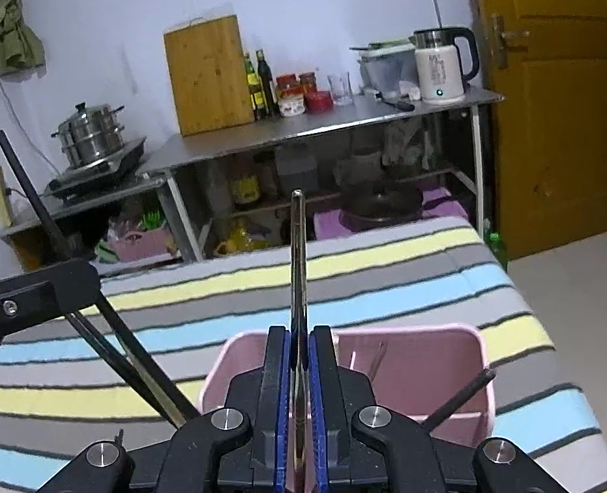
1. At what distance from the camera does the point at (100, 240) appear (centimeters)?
136.5 cm or so.
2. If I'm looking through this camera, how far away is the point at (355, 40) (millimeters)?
Maybe 1435 mm.
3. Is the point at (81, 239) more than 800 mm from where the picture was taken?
yep
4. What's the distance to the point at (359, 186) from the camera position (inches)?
I'd say 58.1 in.
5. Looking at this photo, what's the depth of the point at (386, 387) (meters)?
0.231 m.
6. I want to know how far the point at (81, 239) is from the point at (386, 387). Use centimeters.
150.9 cm
